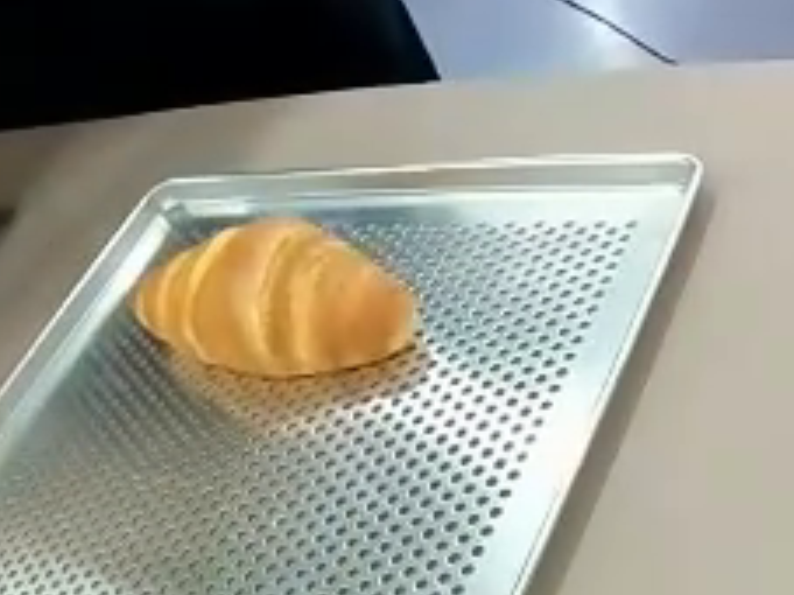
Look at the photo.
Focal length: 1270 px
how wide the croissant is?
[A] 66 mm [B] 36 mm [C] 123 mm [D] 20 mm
A
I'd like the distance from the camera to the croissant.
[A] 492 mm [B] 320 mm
A
